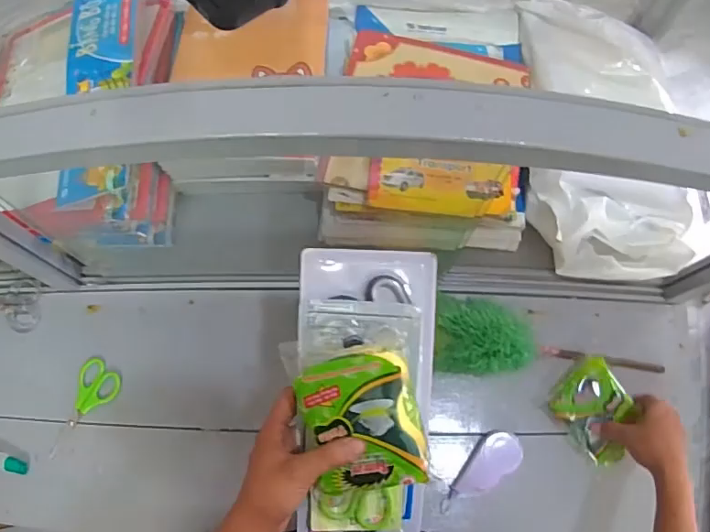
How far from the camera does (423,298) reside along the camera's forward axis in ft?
1.411

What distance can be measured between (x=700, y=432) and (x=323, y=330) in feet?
5.022

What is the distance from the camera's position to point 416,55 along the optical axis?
0.646 m

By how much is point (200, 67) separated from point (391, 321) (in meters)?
0.395

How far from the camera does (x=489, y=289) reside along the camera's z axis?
62.8 centimetres

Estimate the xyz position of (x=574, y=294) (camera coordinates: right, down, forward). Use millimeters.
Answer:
(261, 27, 636)

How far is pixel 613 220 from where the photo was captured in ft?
2.070

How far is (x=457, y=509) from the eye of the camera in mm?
1201

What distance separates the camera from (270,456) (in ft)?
1.260

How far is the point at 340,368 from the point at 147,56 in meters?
0.442

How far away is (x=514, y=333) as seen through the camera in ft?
1.900

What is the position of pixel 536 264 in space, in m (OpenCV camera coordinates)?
(0.212, -0.007, 0.640)

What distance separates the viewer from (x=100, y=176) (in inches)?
19.43

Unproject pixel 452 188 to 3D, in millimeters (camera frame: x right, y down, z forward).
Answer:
(102, -83, 585)

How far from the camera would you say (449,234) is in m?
0.609

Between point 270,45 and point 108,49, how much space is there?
0.188 meters

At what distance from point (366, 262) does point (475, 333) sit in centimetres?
19.9
